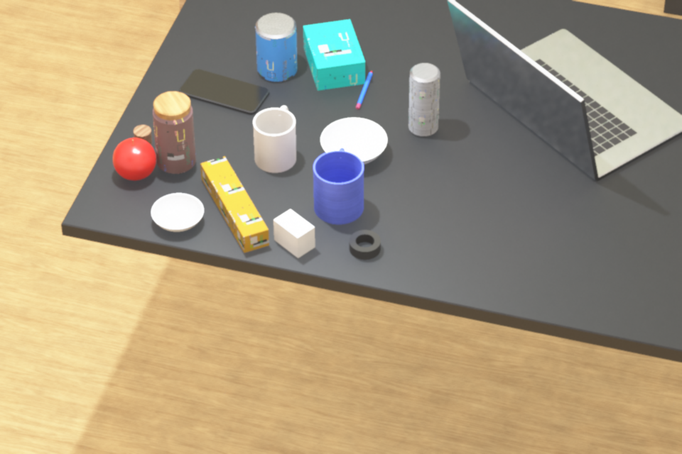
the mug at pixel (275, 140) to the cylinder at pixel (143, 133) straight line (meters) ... 0.25
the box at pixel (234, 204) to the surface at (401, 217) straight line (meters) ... 0.29
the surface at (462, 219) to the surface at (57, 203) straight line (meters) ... 1.38
